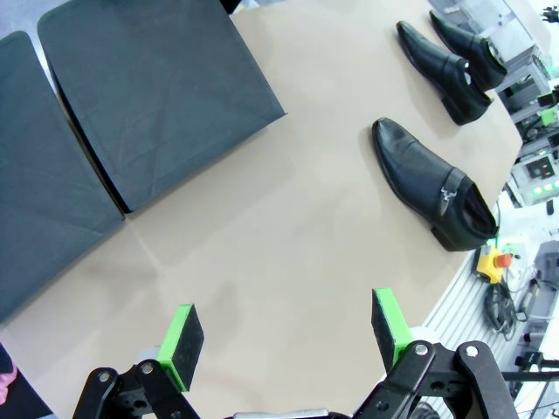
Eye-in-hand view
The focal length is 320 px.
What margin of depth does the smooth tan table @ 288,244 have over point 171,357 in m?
Roughly 0.309 m farther from the camera.
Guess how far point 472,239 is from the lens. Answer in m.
Depth: 0.447 m.
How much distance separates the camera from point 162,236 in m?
It's about 0.348 m away.
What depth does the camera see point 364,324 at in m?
It's roughly 0.425 m from the lens.
